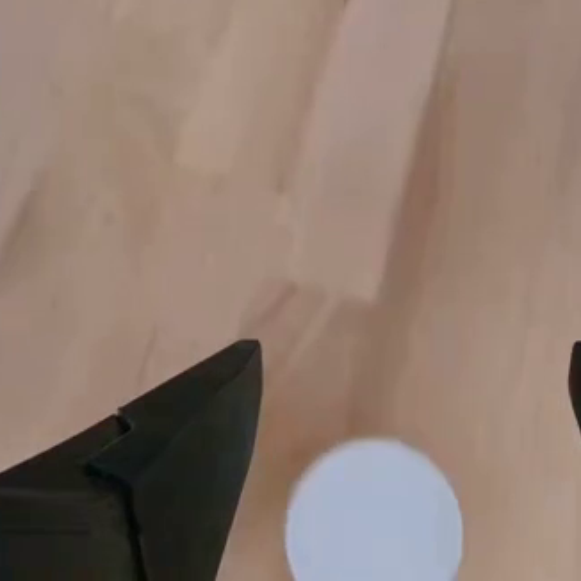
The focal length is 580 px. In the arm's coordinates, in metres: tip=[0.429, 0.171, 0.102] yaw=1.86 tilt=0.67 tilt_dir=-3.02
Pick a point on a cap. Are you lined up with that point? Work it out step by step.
Cap: pixel (373, 510)
Spot straight below the gripper: (359, 399)
Gap right in the image ≈ -0.005 m (measured parallel to the ground, though from here the point appears right of the landing spot)
Gap up in the image ≈ -0.030 m
Image right, in the arm's axes = (cos(yaw), sin(yaw)) = (cos(1.86), sin(1.86)) = (-0.285, 0.958)
Image up, in the arm's axes = (-sin(yaw), cos(yaw)) = (-0.958, -0.285)
Move = gap right · image right + gap up · image up = -0.005 · (-0.285, 0.958) + (-0.030) · (-0.958, -0.285) = (0.030, 0.004) m
Goal = tip + move = (0.429, 0.171) + (0.030, 0.004) = (0.459, 0.175) m
Length of the move = √(0.030² + 0.004²) = 0.030 m
Lined up (within 0.02 m)? 0.030 ≥ 0.02, so no
